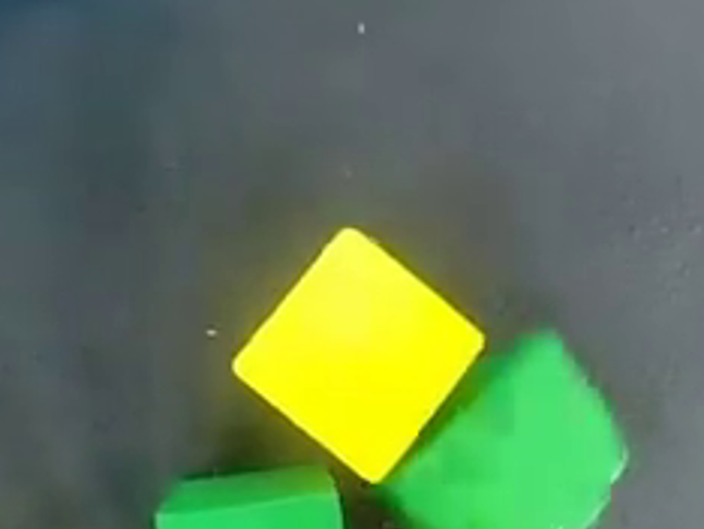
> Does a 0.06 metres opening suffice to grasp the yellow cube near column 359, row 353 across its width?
yes
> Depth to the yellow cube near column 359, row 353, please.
9.5 centimetres
